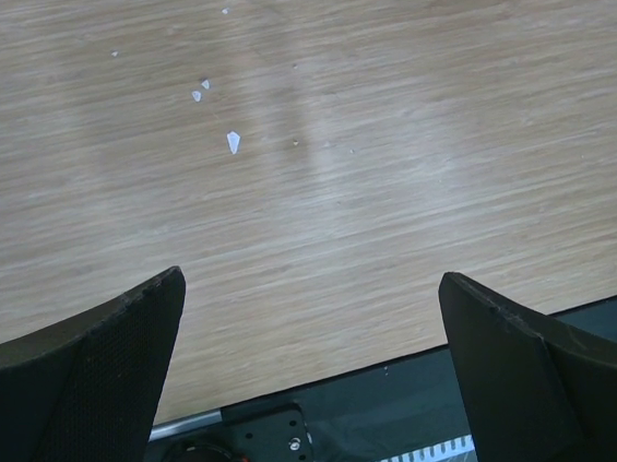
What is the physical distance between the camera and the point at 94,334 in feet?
0.30

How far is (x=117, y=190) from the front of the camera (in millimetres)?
322

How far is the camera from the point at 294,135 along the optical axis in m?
0.33

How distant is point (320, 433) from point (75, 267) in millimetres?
259

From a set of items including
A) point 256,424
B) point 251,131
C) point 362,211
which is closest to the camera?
point 251,131

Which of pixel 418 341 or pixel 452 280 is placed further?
pixel 418 341

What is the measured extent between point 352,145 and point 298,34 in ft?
0.30

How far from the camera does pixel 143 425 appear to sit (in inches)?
4.53

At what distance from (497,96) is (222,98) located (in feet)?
0.71

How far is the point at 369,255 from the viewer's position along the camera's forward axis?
1.192 ft

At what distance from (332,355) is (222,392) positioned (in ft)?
0.34

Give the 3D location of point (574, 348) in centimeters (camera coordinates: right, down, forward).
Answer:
(5.0, 2.2, 7.7)

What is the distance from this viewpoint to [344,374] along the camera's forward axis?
39.4 cm

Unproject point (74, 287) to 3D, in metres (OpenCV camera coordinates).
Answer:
(-0.181, 0.044, 0.339)

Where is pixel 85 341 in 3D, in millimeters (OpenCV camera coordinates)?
(-45, 22, 88)

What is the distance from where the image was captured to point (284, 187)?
33.8 cm

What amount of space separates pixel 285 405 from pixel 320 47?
1.004 feet

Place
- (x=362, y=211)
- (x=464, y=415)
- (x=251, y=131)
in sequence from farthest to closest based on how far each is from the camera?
(x=464, y=415)
(x=362, y=211)
(x=251, y=131)

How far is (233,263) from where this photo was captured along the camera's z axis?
350 mm

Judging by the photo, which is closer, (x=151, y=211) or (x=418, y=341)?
(x=151, y=211)

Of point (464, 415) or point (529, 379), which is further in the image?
point (464, 415)

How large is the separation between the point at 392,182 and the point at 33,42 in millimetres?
273

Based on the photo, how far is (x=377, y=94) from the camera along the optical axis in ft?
1.07
